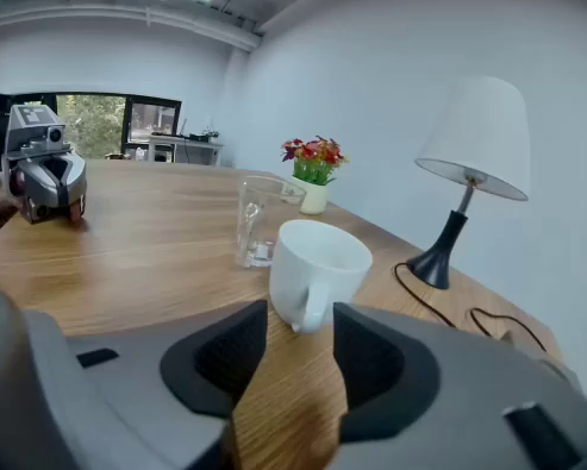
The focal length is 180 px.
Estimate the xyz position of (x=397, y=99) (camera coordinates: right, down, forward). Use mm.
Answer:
(607, -771, 772)

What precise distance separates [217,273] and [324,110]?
1.464 m

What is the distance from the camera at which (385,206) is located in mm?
958

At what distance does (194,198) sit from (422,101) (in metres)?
1.149

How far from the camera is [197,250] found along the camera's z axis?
8.31 inches

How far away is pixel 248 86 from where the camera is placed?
2.122 metres

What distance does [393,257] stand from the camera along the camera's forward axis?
340 millimetres

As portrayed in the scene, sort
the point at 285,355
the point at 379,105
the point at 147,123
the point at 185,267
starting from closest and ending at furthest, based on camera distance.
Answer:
the point at 285,355, the point at 185,267, the point at 379,105, the point at 147,123

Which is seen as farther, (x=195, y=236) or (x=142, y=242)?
(x=195, y=236)

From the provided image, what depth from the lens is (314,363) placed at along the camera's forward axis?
0.127 m

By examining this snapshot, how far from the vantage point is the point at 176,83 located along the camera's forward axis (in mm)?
2067

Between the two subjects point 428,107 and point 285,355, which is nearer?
point 285,355

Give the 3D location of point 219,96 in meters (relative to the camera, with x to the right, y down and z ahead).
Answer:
(-1.363, -2.467, 2.544)

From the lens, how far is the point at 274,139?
171.5 cm

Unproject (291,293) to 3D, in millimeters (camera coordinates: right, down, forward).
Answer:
(-2, 45, 137)

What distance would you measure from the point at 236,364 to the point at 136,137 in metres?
3.362

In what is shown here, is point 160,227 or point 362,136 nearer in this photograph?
point 160,227

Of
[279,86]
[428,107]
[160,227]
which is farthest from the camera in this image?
[279,86]

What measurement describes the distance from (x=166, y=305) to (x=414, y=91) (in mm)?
1276

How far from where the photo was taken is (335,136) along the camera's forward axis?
115.7cm

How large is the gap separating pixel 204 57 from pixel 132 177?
3446 mm

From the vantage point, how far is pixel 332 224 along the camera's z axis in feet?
1.400

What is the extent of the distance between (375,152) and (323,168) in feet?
2.523
